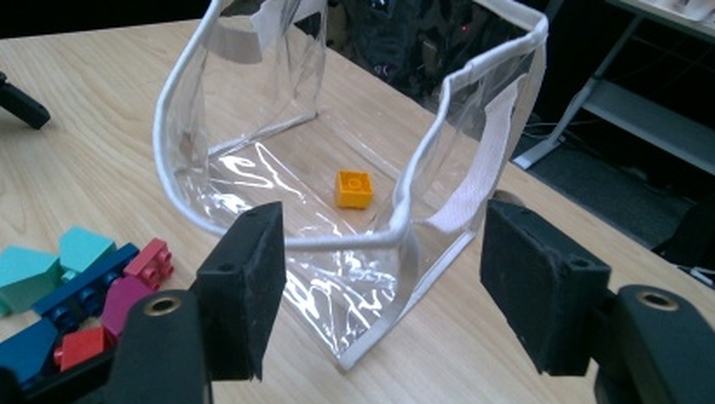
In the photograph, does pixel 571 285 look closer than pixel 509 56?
Yes

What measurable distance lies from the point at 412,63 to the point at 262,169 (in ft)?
0.59

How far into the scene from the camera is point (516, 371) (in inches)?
11.29

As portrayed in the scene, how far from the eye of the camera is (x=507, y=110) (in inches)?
9.57

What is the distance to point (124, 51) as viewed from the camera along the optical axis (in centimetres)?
48.5

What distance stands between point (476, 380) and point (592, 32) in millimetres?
1942

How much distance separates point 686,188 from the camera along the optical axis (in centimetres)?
182.6

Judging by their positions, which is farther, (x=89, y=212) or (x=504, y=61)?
(x=89, y=212)

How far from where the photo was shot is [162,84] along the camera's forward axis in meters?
0.45

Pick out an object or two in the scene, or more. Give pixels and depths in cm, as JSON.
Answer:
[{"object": "single orange-yellow brick", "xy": [354, 189], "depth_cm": 36.4}]

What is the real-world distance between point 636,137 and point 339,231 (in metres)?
2.08

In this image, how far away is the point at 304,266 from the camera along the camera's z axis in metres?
0.31

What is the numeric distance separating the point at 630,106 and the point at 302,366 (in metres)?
1.94

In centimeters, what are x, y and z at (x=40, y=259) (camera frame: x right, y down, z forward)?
(-19.9, 3.6, 23.3)

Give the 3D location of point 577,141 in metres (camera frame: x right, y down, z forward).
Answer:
(1.156, -0.320, 1.990)

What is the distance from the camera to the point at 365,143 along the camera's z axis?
17.94 inches

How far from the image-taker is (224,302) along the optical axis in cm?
6.7

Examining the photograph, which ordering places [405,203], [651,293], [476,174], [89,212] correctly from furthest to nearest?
[89,212]
[476,174]
[405,203]
[651,293]
